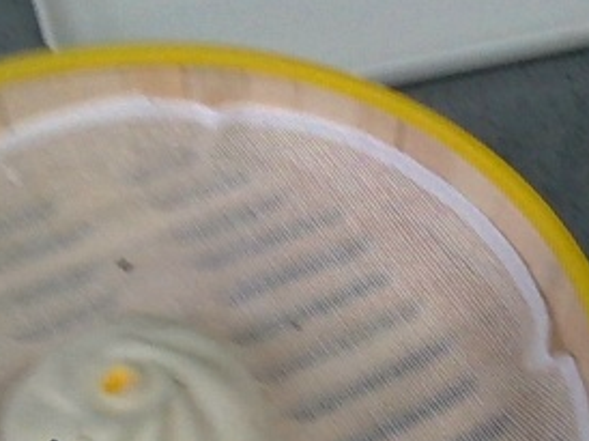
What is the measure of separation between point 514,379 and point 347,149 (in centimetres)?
8.3

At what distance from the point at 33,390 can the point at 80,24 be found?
20.0 cm

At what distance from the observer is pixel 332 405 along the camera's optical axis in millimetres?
211

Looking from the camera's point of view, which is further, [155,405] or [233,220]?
[233,220]

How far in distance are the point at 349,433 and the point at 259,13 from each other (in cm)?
22.5

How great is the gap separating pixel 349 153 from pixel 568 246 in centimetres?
7.5

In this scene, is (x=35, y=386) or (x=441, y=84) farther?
(x=441, y=84)

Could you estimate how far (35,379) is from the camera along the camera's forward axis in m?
0.214

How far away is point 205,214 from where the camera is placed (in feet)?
0.844

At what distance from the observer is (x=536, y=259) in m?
0.212

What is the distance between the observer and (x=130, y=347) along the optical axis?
222 mm

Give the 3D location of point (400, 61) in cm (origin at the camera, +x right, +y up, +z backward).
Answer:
(4.4, 6.4, -35.6)

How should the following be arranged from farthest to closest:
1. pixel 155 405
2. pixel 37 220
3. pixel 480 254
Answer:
1. pixel 37 220
2. pixel 480 254
3. pixel 155 405

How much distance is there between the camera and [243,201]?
0.261 m

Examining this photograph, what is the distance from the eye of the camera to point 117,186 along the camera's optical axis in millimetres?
261

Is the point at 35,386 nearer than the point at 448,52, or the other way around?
the point at 35,386

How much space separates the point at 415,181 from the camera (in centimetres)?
24.3

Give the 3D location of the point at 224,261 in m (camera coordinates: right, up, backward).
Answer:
(-0.019, -0.012, -0.245)

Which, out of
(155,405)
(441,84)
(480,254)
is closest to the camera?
(155,405)

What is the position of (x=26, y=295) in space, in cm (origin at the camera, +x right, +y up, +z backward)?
(-7.1, -2.1, -23.5)

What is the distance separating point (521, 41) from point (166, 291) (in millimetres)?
199

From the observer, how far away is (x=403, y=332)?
228 millimetres

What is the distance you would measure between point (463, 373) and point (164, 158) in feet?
0.362
